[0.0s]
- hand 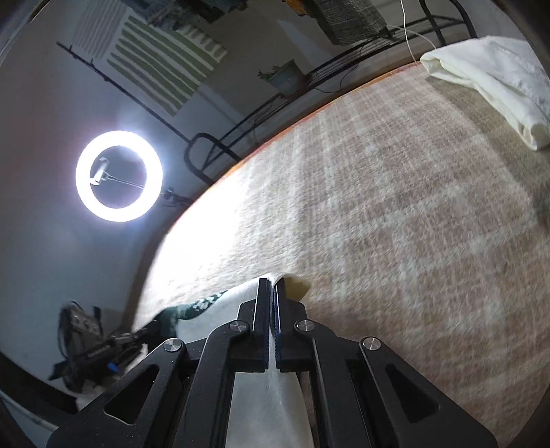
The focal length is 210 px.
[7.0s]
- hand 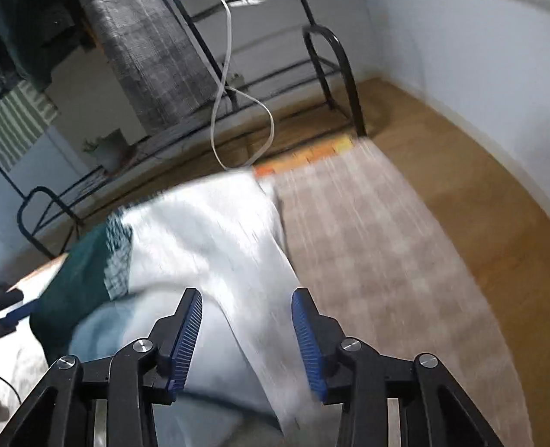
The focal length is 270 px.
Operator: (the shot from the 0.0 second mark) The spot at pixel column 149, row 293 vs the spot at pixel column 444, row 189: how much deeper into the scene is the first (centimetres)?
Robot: 36.1
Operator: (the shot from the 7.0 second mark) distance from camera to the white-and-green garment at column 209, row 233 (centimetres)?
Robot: 18.2
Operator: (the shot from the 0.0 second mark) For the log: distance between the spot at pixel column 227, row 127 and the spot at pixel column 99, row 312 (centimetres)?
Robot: 129.1
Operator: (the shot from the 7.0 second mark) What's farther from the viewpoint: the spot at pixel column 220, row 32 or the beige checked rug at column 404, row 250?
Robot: spot at pixel column 220, row 32
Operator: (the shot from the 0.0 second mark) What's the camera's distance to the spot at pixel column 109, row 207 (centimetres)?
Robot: 45.4
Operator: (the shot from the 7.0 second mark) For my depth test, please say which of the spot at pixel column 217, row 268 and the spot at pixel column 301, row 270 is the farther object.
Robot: spot at pixel column 301, row 270
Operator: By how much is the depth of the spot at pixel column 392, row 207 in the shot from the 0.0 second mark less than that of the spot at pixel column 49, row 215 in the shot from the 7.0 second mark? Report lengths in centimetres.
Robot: 85.7
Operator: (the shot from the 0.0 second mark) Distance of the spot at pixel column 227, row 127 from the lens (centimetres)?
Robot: 125.8
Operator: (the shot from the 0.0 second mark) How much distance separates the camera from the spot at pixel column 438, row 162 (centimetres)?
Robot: 11.2
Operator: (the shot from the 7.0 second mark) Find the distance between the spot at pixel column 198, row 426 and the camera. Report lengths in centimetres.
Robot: 12.3
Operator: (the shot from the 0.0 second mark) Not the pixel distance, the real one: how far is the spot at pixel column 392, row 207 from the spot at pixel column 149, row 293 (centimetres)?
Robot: 54.7
